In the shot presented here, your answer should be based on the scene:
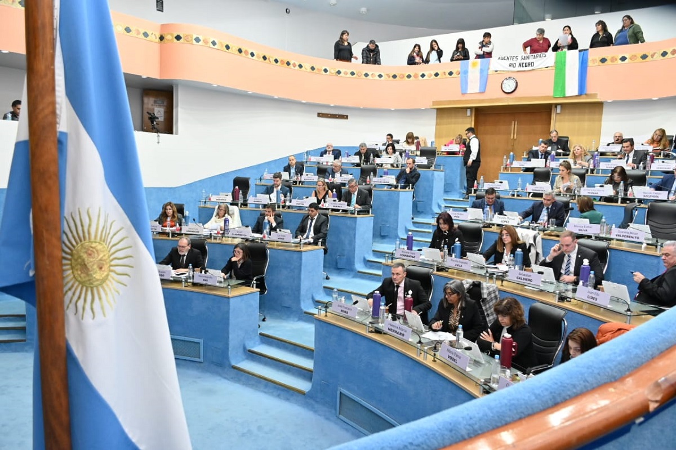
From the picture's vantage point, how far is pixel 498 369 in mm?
3199

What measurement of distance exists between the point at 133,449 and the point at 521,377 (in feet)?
8.13

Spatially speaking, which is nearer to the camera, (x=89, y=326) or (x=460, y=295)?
(x=89, y=326)

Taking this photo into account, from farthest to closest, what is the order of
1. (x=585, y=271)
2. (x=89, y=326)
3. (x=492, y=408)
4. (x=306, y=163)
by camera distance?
(x=306, y=163) → (x=585, y=271) → (x=89, y=326) → (x=492, y=408)

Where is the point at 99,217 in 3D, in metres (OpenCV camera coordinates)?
(-0.54, -0.02, 1.17)

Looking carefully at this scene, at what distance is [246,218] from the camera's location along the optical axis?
8828 mm

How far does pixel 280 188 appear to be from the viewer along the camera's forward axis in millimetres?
9461

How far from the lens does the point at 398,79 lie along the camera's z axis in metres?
13.7

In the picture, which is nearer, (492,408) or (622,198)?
(492,408)

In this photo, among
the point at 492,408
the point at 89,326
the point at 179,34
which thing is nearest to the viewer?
the point at 492,408

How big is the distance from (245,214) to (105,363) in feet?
25.6

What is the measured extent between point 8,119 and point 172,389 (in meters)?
9.30

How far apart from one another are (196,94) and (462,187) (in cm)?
619

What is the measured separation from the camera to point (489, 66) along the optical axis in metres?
12.3

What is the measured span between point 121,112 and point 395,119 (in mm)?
13568

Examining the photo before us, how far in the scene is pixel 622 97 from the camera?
35.7 ft

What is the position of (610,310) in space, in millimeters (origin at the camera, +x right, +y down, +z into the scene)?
(2069, 651, 3922)

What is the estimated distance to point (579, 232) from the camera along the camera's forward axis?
578 centimetres

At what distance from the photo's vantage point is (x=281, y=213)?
8391mm

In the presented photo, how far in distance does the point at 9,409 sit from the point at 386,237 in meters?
5.86

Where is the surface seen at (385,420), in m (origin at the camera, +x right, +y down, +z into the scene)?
(0.39, 1.61, 4.24)

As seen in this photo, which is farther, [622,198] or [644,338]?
[622,198]

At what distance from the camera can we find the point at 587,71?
36.7ft
